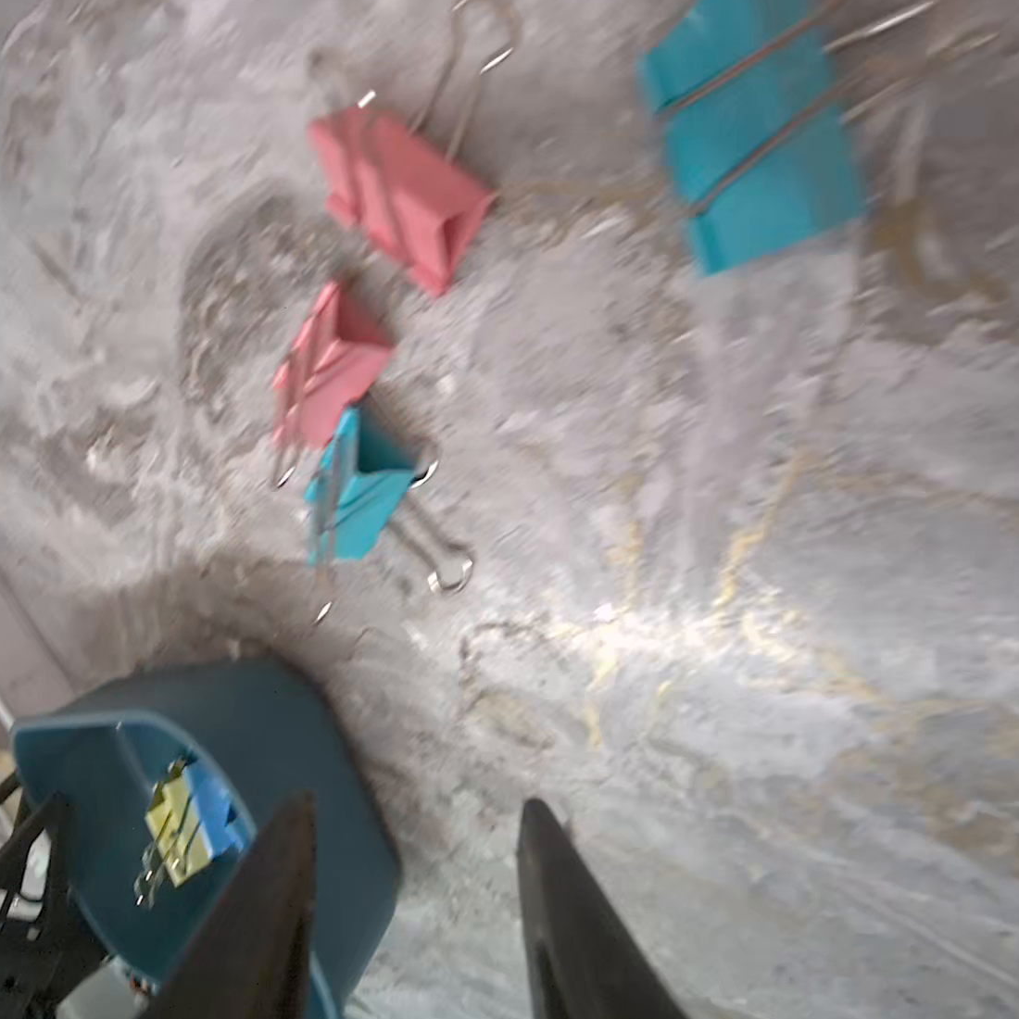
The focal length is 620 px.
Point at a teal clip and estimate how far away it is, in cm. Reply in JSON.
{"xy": [380, 467], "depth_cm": 22.6}
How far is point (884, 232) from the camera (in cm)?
13.6
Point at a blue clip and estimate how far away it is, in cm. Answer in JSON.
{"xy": [757, 143], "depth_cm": 13.4}
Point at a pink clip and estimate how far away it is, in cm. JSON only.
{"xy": [343, 351], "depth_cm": 20.2}
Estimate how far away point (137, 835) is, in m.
0.413
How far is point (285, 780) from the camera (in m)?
0.255
